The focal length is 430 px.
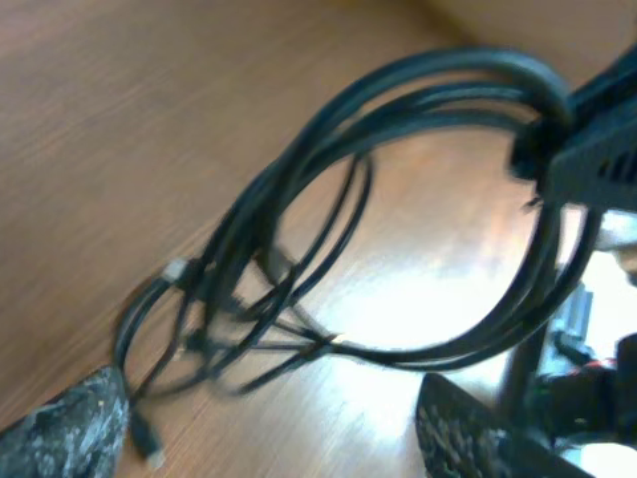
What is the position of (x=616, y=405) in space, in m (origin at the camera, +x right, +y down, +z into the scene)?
(0.244, 0.137, 0.375)

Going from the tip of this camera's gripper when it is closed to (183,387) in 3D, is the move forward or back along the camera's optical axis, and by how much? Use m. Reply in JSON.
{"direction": "forward", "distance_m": 0.226}

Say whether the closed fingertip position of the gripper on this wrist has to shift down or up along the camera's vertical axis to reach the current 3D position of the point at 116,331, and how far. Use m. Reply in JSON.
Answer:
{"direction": "down", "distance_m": 0.036}

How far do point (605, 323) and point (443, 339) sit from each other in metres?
0.270

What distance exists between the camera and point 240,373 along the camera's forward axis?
345mm

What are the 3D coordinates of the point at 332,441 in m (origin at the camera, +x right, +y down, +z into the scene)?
(0.011, 0.167, 0.356)

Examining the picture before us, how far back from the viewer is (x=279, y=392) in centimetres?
35.3

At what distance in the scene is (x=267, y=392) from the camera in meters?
0.348

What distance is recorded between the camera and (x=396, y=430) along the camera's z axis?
38.7 centimetres

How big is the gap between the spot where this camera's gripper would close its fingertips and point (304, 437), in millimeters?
283

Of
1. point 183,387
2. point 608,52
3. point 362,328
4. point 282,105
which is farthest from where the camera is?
point 608,52

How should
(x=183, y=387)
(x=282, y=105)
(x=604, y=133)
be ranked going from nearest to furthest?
(x=604, y=133) → (x=183, y=387) → (x=282, y=105)

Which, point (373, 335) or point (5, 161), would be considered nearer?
point (5, 161)

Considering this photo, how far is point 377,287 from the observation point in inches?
17.63

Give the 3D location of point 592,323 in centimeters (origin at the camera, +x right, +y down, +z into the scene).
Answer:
(34.1, 10.6, 56.7)

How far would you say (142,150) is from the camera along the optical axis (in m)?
0.392

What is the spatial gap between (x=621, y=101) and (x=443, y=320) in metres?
0.364

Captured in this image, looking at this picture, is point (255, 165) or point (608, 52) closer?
point (255, 165)

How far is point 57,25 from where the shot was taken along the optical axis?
40.8 cm

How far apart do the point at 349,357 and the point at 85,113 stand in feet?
1.091

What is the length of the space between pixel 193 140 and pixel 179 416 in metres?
0.257

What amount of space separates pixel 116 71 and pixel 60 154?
117 millimetres

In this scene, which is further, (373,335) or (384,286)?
(384,286)

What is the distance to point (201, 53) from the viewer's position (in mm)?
479

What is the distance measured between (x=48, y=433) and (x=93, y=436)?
0.62 inches

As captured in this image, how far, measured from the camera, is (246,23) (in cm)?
53.7

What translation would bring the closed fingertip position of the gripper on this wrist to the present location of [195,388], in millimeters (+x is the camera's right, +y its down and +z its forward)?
(-85, 81, 230)
